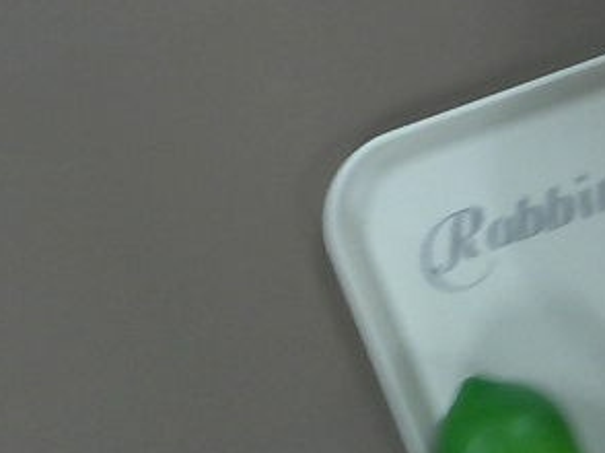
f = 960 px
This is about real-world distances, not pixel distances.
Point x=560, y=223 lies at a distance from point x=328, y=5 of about 12cm.
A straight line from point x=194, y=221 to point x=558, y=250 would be 13cm long.
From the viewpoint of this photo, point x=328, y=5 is 35cm away.
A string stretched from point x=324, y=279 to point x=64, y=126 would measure 11cm.
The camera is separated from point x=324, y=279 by 36cm.
